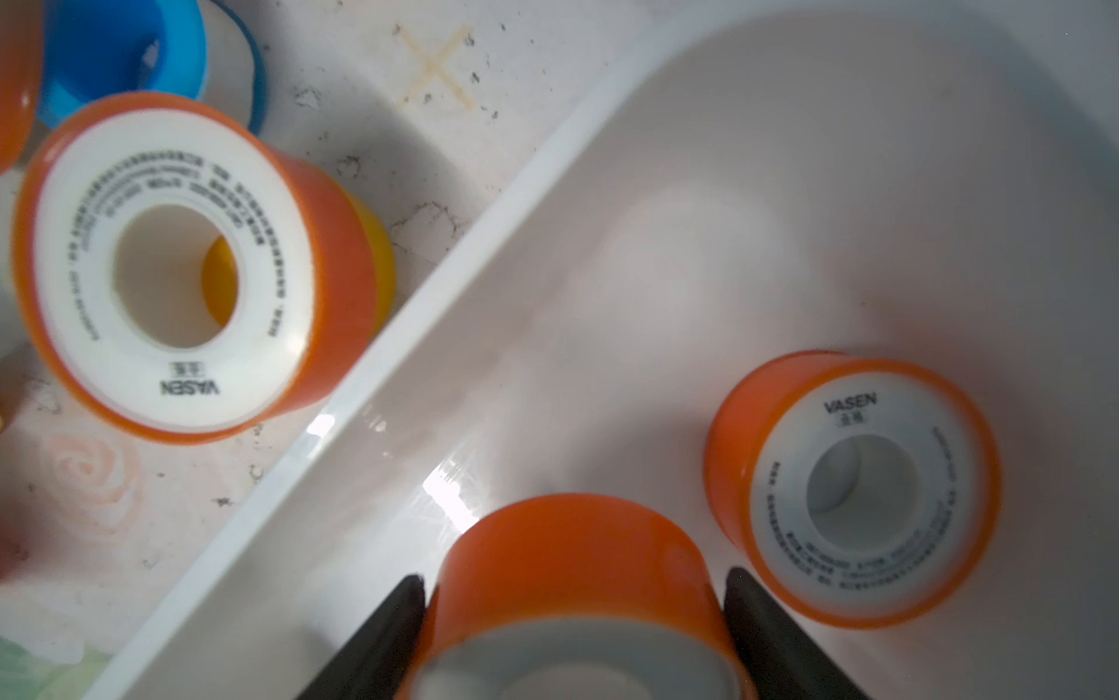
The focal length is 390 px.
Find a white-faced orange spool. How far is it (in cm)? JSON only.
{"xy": [153, 185], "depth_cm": 9.0}
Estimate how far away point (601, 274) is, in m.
0.128
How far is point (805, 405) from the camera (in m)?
0.105
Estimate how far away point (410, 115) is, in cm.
12.8
